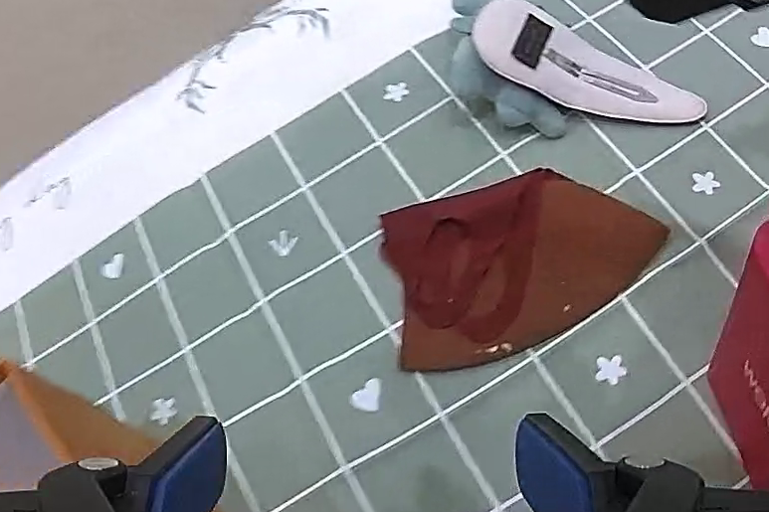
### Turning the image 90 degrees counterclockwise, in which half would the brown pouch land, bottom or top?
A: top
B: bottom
A

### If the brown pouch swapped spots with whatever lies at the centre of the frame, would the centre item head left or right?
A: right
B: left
A

